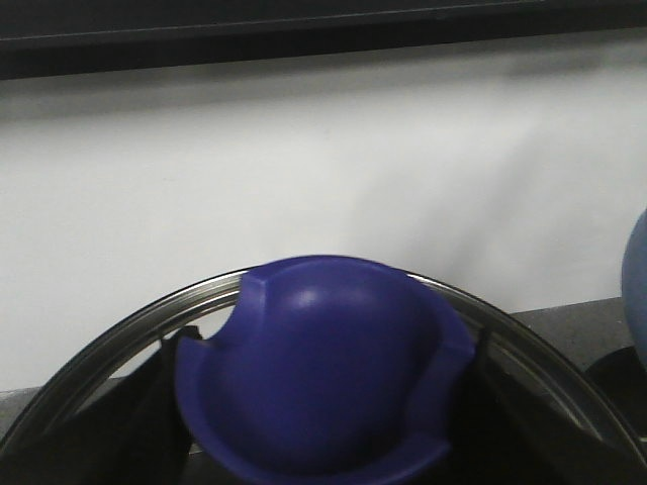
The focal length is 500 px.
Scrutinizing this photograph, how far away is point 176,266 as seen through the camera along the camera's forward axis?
0.434m

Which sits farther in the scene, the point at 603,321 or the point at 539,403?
the point at 603,321

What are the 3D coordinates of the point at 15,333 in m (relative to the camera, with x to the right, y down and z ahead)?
(-0.270, 0.098, 0.440)

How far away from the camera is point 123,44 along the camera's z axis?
0.905 ft

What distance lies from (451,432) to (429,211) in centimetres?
37.3

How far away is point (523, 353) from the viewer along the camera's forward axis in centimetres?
17.2

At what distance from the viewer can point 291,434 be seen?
95 mm

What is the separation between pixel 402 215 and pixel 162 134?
216mm

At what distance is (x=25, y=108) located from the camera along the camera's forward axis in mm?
345

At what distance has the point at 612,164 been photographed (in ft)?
1.527

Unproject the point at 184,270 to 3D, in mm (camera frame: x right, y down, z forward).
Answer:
(-122, 42, 438)

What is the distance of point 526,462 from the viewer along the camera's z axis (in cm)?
7.0

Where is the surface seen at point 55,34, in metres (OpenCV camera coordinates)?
(-0.144, -0.100, 0.269)

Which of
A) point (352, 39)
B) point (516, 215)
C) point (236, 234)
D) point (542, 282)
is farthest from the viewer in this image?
point (542, 282)

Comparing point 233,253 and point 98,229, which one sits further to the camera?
point 233,253

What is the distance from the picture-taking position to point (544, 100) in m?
0.419

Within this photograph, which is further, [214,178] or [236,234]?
[236,234]

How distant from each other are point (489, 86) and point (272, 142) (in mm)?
180

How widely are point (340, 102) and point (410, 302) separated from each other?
29.4cm

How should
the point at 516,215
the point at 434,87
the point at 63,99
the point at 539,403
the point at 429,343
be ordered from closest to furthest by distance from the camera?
1. the point at 539,403
2. the point at 429,343
3. the point at 63,99
4. the point at 434,87
5. the point at 516,215

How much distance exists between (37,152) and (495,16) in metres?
0.324

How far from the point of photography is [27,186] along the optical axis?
1.222ft

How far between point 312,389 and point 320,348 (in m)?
0.010
